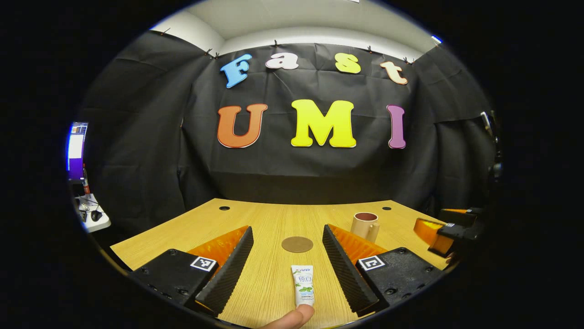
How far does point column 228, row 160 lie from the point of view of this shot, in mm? Its depth is about 728 mm.
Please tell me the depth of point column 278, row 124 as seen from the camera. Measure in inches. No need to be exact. Estimated at 29 in.
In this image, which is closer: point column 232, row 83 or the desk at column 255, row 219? The desk at column 255, row 219 is closer to the camera.
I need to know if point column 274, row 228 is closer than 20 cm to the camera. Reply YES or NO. NO
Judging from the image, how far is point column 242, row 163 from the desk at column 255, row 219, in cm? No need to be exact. About 34 cm apart.
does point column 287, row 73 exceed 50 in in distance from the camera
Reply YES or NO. NO
